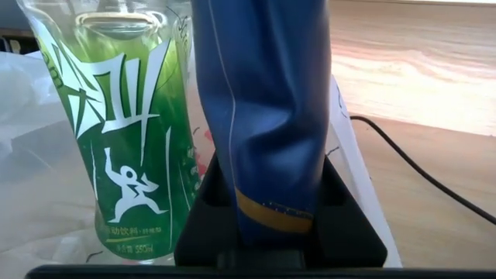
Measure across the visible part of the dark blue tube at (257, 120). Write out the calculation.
True span: about 2.8 cm
Edges: (209, 123), (328, 118)
Span in pixels = sqrt((328 - 209)^2 + (123 - 118)^2) = 119 px
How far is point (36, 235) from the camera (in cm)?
17.0
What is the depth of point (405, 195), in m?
0.264
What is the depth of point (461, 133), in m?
0.395
